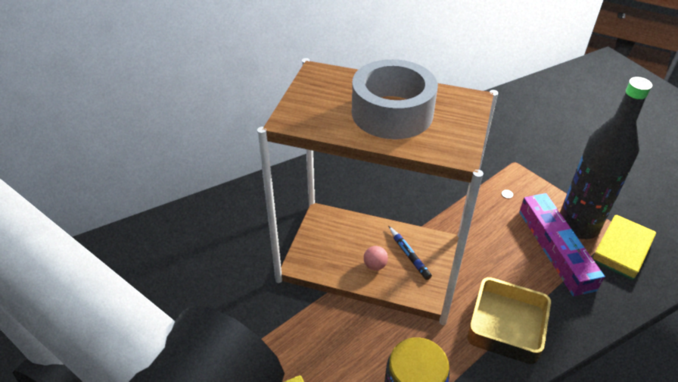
The tray at pixel (510, 320) appears at a camera distance of ninety centimetres.
The box at pixel (561, 245) and the spot at pixel (642, 230) sit about seventeen centimetres from each other.
The marker at pixel (411, 255) lies at roughly ninety-six centimetres from the camera.
